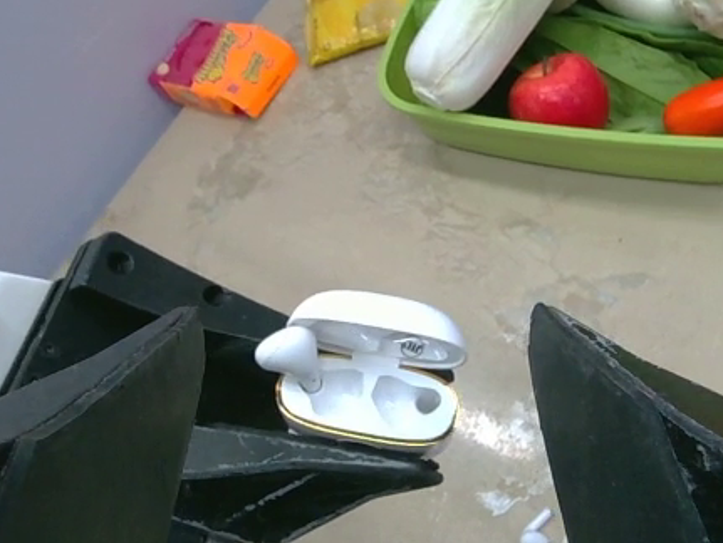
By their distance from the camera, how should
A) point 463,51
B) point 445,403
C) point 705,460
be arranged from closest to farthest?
point 705,460 < point 445,403 < point 463,51

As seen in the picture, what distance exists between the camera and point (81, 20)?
28.08 inches

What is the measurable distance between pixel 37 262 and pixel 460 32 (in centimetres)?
55.7

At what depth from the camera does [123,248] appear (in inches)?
8.39

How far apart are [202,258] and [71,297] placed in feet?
1.523

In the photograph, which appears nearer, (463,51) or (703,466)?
(703,466)

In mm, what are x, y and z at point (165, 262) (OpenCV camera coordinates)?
(-65, -3, 218)

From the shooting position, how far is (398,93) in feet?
1.875

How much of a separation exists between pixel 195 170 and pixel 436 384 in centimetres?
59.8

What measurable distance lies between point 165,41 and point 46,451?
81.0cm

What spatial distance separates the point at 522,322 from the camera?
0.508m

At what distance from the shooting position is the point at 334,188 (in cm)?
64.6

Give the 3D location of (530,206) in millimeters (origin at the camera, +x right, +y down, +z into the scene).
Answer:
(143, -55, 554)

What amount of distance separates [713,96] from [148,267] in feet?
1.335

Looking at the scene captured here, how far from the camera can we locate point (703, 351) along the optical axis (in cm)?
44.9

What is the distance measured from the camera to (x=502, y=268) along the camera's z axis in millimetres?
536

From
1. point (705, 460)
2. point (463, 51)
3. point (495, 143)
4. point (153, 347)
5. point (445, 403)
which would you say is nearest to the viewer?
point (705, 460)

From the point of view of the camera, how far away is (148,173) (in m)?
0.767

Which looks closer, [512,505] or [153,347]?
[153,347]

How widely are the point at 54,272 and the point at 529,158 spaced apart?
1.856 ft

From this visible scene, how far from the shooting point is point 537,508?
0.441 meters

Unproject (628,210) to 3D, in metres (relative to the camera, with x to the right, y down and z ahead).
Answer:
(0.212, -0.049, 0.519)

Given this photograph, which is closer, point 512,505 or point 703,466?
point 703,466
